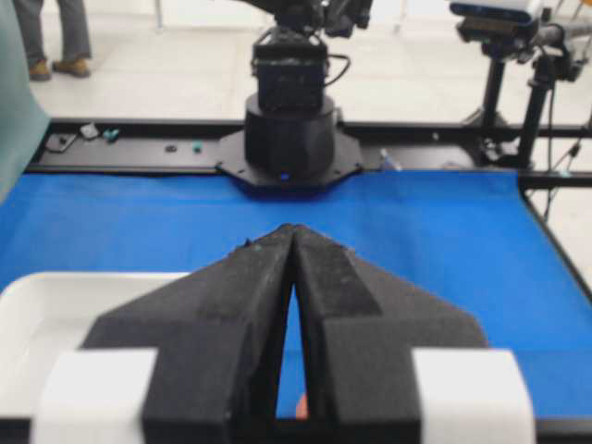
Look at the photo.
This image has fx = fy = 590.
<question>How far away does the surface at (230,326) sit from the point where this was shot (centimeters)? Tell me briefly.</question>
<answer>Measured from the camera, the surface at (230,326) is 8.9 cm away.</answer>
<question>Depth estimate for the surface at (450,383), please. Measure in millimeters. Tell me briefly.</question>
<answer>Relative to the camera, the surface at (450,383) sits at a depth of 75 mm.</answer>
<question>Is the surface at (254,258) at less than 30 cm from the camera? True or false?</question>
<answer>true</answer>
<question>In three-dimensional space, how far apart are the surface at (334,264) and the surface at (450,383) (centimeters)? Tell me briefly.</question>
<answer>The surface at (334,264) and the surface at (450,383) sit about 5.0 cm from each other.</answer>
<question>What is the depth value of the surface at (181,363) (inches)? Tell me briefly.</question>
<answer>Relative to the camera, the surface at (181,363) sits at a depth of 3.1 in.</answer>
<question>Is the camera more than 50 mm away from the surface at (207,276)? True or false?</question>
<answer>true</answer>
